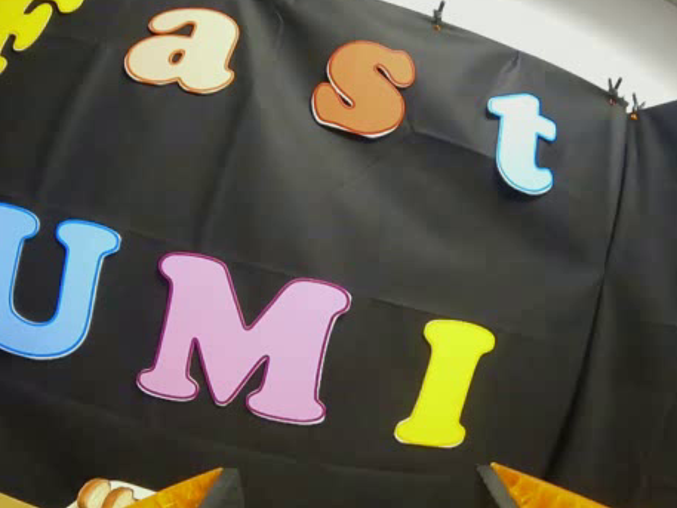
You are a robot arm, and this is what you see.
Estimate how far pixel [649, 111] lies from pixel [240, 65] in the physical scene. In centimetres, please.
109.6 centimetres
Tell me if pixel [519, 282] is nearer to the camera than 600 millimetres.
no
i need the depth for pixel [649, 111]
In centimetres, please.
107.8 centimetres
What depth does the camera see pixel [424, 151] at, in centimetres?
100.6 centimetres
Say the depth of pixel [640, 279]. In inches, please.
37.6 inches
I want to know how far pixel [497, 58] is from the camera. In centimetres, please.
111.1 centimetres
